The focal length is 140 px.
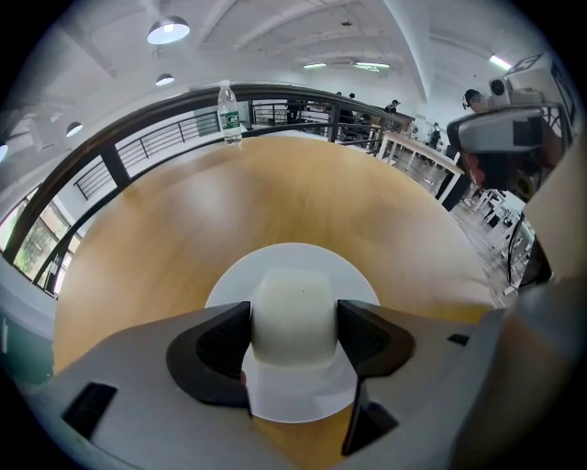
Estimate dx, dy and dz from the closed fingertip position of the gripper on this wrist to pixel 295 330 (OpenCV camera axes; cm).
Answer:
(-0.7, 0.1, -4.2)

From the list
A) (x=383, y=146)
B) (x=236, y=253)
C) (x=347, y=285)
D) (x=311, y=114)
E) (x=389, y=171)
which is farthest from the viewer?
(x=311, y=114)

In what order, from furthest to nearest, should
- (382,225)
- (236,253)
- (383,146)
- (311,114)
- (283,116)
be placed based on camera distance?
(283,116), (311,114), (383,146), (382,225), (236,253)

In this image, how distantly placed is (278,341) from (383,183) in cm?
35.6

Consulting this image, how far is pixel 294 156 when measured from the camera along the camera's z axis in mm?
355

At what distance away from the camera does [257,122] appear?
4535 millimetres

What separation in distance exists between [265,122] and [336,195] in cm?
617.5

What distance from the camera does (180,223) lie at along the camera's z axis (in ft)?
0.586

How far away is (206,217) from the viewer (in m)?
0.188

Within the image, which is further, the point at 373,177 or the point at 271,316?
the point at 373,177

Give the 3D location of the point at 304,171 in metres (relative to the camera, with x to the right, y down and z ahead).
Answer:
(0.025, -0.139, 0.292)

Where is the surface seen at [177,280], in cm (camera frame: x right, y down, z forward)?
(-12.8, 5.2, 12.3)

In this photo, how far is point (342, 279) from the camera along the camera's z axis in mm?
122

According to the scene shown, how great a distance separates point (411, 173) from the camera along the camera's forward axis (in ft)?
7.419

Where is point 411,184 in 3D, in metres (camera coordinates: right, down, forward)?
(0.319, -0.132, 0.297)

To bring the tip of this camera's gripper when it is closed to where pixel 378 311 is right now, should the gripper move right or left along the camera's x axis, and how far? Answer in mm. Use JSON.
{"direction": "right", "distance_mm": 35}

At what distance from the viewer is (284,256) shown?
0.451ft

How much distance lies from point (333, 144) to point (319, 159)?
7.82 inches

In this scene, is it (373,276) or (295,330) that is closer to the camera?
(295,330)

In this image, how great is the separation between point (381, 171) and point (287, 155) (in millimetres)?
267

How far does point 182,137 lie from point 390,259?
6281mm

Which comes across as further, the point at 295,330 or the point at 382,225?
the point at 382,225

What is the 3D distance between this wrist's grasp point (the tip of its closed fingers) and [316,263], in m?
0.036

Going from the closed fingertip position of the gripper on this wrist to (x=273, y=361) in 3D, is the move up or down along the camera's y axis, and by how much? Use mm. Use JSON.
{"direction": "down", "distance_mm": 25}

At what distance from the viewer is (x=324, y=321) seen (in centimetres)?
7.4

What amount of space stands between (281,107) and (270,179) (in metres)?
5.543

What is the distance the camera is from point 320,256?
13.8cm
